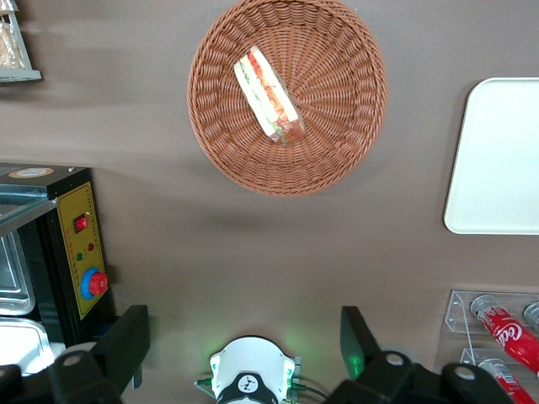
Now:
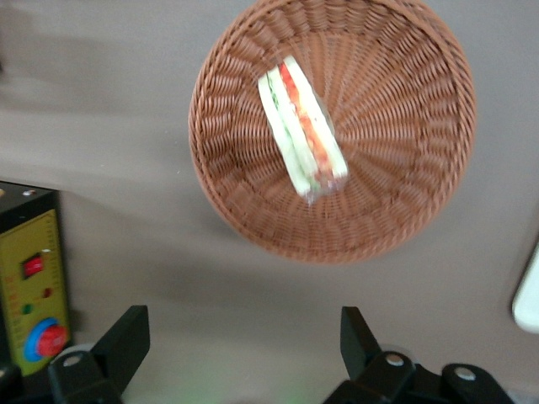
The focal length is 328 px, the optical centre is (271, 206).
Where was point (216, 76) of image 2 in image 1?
[204, 65]
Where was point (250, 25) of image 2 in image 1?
[223, 27]
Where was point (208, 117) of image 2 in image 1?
[201, 96]
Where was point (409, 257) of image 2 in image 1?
[362, 188]
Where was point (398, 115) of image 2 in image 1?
[337, 81]
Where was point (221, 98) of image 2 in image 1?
[209, 81]
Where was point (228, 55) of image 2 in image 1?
[211, 50]
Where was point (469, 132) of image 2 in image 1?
[383, 86]
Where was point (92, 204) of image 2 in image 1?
[118, 175]
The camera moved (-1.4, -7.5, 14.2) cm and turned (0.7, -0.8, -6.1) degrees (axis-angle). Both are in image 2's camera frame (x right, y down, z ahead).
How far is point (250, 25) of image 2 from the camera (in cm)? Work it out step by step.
Same point in image 1: (223, 27)
Lens distortion: small
Without the rotation = (223, 27) rotated by (-0.7, 0.8, 6.1) degrees = (247, 29)
Disparity in y = 29 - 25 = 4 px, too small to triangulate
Depth by eye ≈ 31.4 cm
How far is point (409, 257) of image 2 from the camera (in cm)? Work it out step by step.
Same point in image 1: (362, 188)
Lens distortion: small
Without the rotation = (362, 188) rotated by (-0.7, 0.8, 6.1) degrees = (368, 202)
Disparity in y = 202 - 257 = -55 px
Pixels from centre = 202 - 206 = -4 px
Depth = (focal length * move down - pixels from centre * move ahead) / disparity = (328 * (-7.5) - (-4) * 14.2) / (-55) = (-2460 - (-56.8)) / (-55) = -2403.2 / (-55) = 43.7 cm
